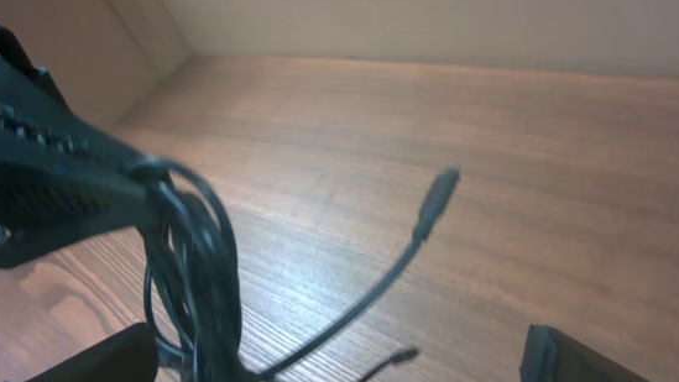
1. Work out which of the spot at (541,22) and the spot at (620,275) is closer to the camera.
The spot at (620,275).
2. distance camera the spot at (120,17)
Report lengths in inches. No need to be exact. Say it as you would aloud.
Thirty-six inches.
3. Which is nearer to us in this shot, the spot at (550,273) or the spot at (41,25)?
The spot at (550,273).
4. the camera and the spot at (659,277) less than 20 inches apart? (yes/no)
Yes.
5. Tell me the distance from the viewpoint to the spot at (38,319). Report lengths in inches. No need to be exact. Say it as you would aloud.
Twenty-four inches.
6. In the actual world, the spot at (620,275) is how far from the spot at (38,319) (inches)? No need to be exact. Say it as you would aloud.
Thirty-one inches.
